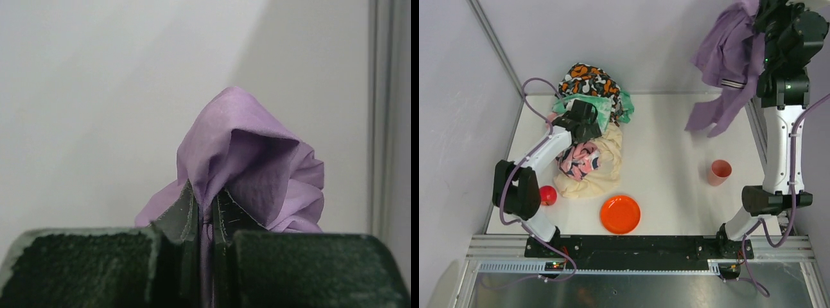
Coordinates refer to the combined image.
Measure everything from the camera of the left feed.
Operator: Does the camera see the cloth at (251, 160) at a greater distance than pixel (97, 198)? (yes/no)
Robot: No
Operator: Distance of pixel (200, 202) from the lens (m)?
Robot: 0.105 m
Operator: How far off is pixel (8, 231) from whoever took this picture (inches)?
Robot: 23.5 in
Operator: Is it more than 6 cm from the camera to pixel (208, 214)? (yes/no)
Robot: Yes
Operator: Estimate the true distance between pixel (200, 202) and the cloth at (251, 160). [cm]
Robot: 4.5 cm
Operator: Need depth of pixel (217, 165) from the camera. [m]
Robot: 0.116 m
